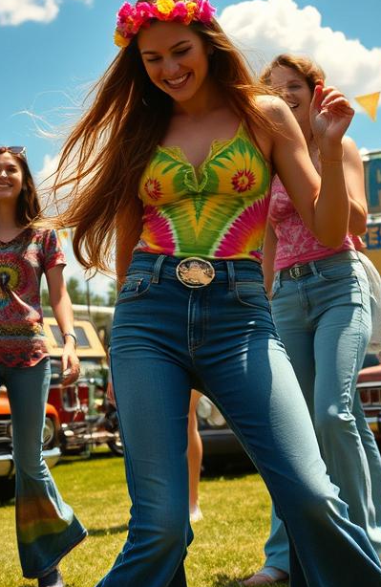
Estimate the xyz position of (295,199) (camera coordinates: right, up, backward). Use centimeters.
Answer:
(28, 25, -275)

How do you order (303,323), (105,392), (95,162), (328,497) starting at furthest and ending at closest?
(105,392) → (303,323) → (95,162) → (328,497)

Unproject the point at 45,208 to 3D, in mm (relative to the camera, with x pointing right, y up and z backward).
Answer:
(-455, 265, -3222)

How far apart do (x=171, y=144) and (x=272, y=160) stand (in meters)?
0.28

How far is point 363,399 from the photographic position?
10021mm

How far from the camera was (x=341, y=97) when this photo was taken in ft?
8.66

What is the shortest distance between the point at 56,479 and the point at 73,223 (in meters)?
10.1

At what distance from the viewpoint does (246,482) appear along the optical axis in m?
10.4

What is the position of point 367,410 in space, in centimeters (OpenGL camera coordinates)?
(172, -113, -1015)

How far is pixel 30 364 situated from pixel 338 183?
2.68 m

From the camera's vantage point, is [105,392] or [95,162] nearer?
[95,162]

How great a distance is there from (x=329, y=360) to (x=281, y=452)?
6.49 ft

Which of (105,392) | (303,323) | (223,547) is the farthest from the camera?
(105,392)

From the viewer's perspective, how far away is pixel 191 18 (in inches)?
109

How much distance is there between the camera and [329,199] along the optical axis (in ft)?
8.71

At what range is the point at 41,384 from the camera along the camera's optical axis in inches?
198

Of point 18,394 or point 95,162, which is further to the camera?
point 18,394

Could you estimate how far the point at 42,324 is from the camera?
5.18 meters

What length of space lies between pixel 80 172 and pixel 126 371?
73cm

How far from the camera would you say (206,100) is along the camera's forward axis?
290cm

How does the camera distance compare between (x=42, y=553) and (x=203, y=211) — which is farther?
(x=42, y=553)

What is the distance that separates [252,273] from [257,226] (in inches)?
5.9

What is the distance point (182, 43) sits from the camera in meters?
2.79
